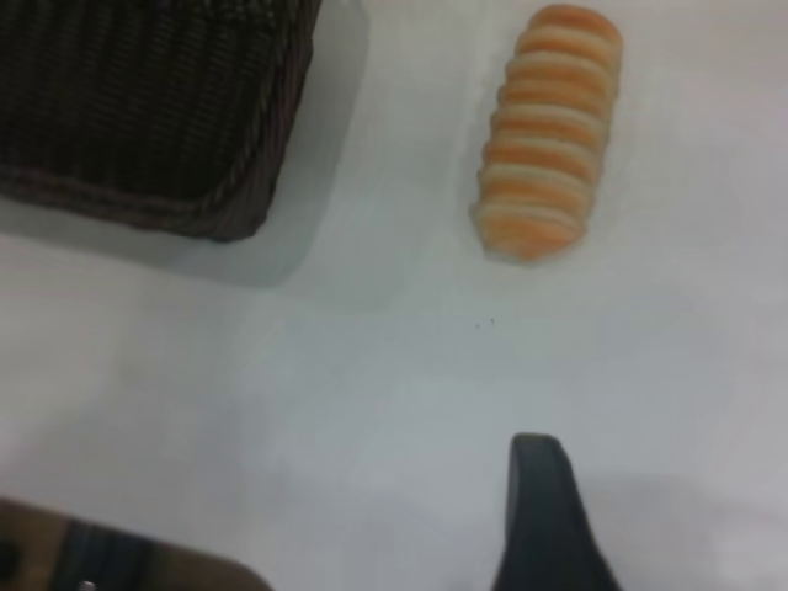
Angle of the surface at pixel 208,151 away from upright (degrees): 88°
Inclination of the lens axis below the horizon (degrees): 74°
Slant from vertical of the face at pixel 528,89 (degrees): 67°
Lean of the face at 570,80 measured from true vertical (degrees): 85°
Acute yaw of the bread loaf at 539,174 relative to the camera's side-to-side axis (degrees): 76°
